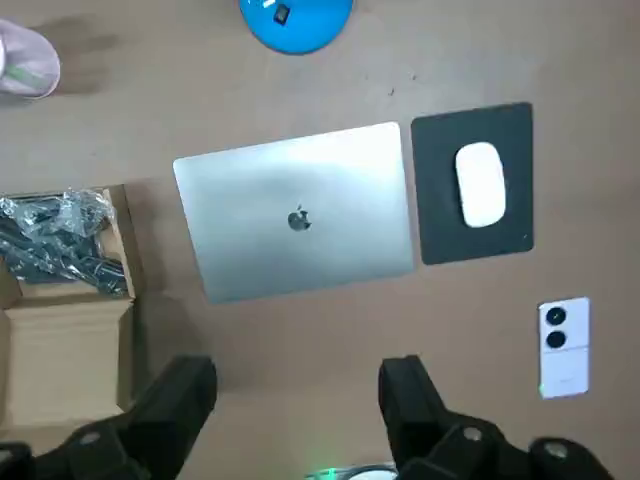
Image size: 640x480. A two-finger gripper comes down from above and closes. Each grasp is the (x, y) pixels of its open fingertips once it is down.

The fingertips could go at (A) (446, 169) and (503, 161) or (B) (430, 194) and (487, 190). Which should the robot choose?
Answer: A

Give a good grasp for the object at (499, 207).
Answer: [[449, 190], [505, 179]]

